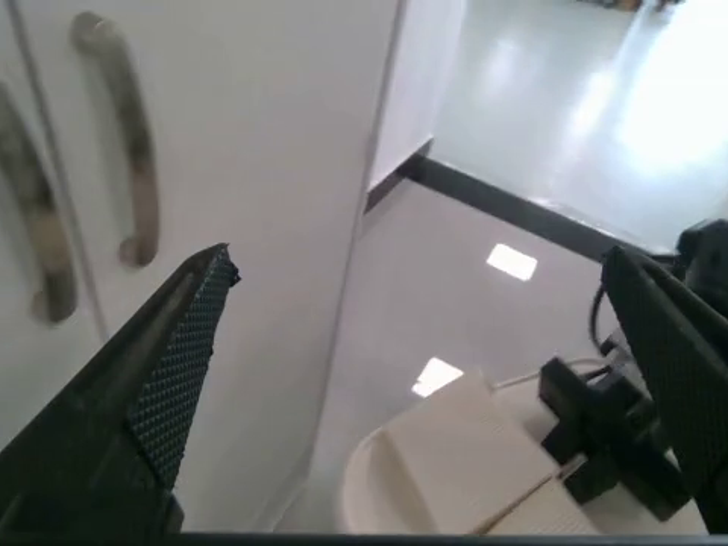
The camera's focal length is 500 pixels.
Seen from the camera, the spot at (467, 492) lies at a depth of 29.7 centimetres.
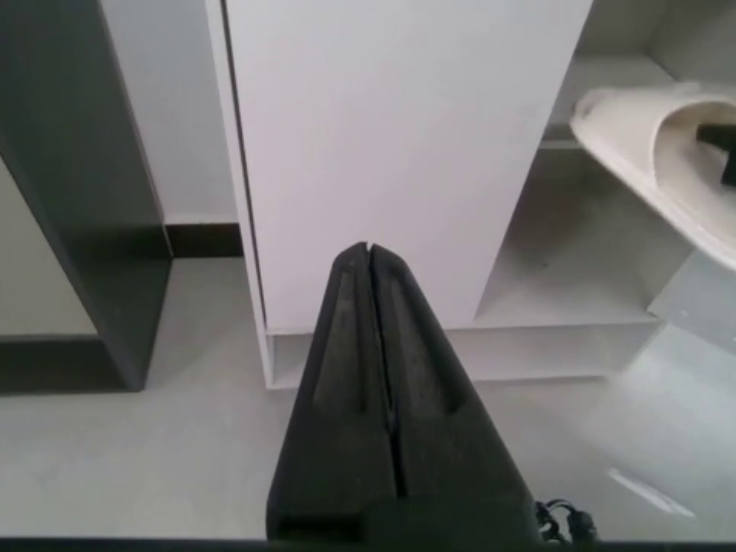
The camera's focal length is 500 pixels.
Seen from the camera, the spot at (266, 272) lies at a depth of 43.2 centimetres.
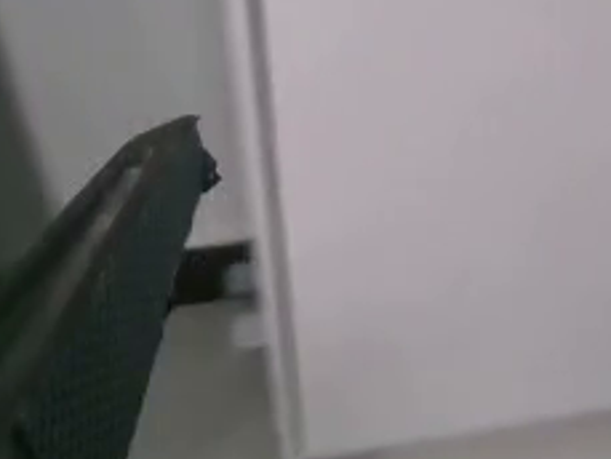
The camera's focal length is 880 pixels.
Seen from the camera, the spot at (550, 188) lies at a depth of 35.4 centimetres.
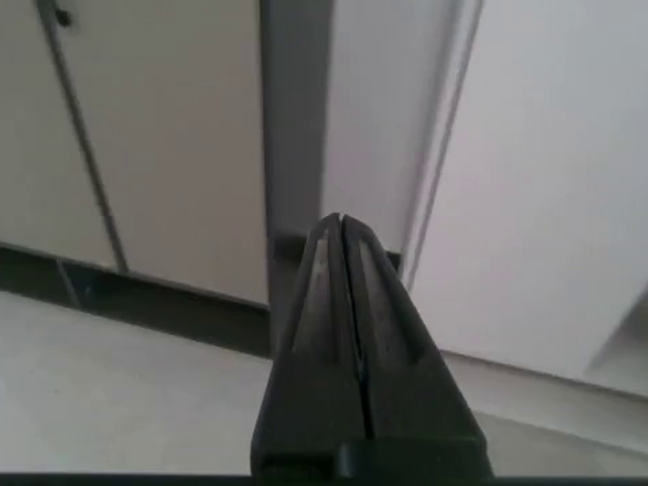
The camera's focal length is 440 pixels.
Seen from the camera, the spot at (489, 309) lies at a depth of 48.5 centimetres.
